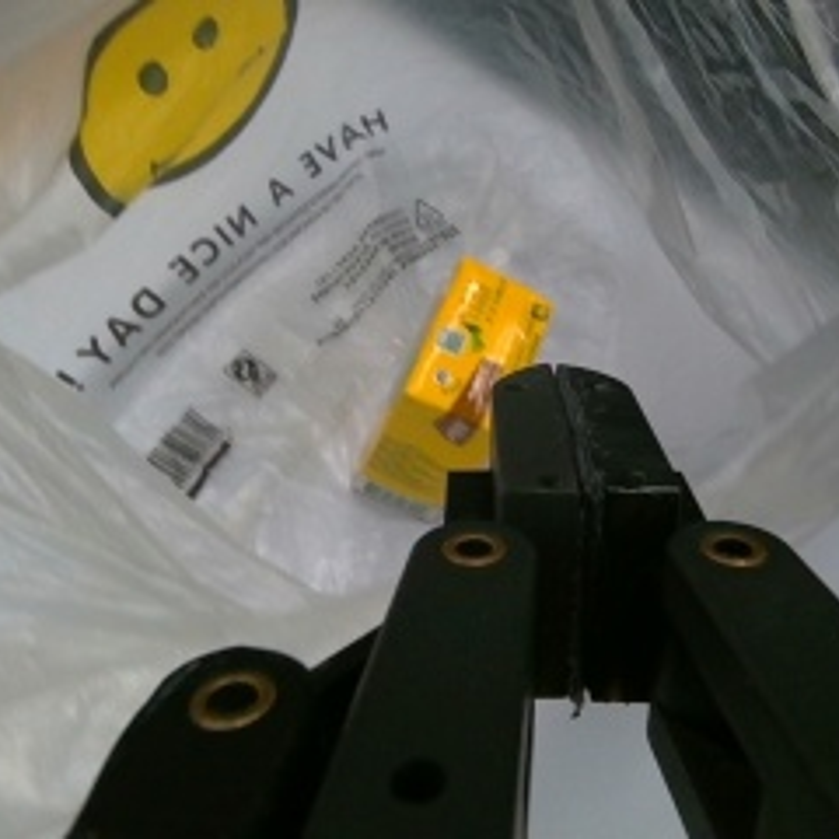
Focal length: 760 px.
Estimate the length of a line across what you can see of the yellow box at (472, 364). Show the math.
Real size: about 9.9 cm
Edge pixels: (407, 499), (512, 282)
Size in the image = sqrt((512 - 407)^2 + (499 - 282)^2) = 241 px
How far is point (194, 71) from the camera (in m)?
0.288
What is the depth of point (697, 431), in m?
0.414
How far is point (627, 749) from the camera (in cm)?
33.7
